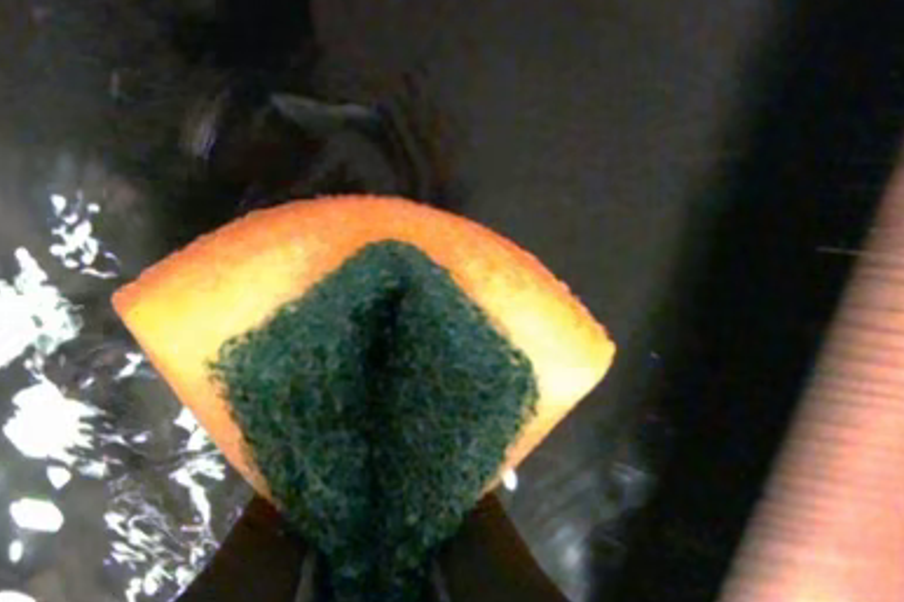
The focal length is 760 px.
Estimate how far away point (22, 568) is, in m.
0.151
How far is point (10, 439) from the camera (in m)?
0.144
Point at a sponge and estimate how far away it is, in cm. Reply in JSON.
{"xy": [378, 352], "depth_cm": 7.1}
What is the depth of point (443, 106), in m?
0.144
